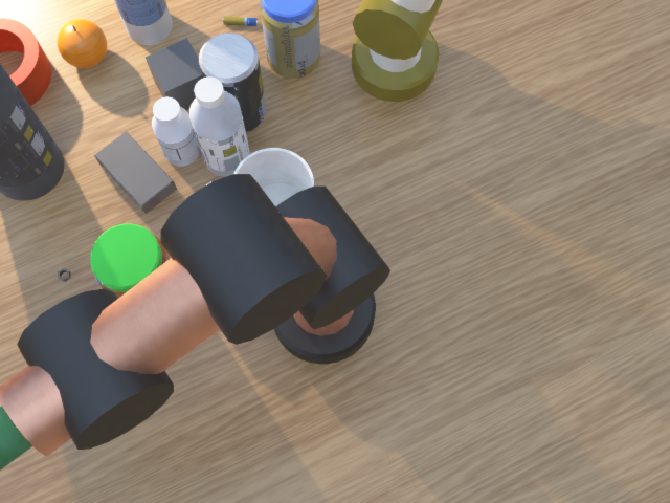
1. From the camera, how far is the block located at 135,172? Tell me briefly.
That's 947 mm.
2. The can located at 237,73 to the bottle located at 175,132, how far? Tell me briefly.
Straight line: 99 mm.
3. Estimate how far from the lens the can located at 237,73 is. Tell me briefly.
Maybe 880 mm.
